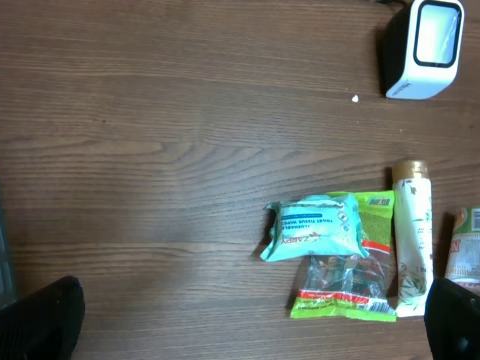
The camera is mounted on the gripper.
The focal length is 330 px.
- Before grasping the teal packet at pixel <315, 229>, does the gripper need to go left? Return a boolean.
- false
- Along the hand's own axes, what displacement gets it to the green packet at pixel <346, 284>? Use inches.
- right by 4.9 inches, down by 8.9 inches and forward by 9.5 inches
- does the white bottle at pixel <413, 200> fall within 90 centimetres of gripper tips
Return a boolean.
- true
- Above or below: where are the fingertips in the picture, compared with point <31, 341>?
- above
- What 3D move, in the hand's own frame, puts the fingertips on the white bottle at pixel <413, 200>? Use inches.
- right by 8.6 inches, down by 5.5 inches and forward by 12.0 inches
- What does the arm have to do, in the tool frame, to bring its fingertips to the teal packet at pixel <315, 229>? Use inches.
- right by 3.1 inches, down by 5.8 inches and forward by 9.7 inches
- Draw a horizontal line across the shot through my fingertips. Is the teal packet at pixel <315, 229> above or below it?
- above
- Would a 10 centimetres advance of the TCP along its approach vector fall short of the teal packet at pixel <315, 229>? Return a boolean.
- true
